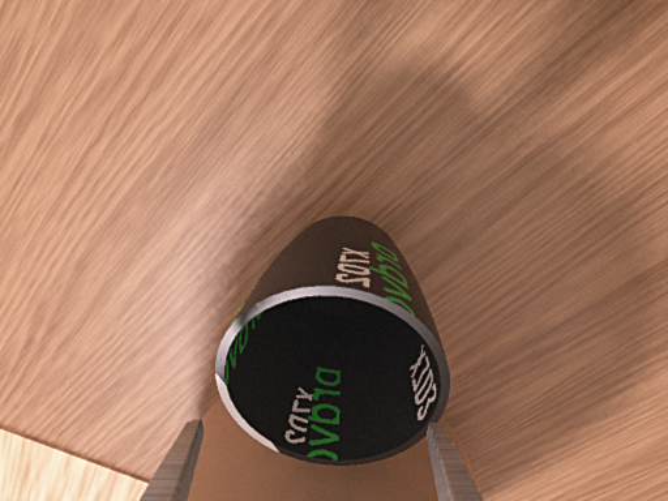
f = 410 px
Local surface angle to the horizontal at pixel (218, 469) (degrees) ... 84°
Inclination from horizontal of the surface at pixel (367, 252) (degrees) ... 84°
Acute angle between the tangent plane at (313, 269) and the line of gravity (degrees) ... 3°
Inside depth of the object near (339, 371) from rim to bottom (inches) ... 3.2 inches
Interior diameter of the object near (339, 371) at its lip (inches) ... 2.9 inches
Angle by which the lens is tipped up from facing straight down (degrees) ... 26°
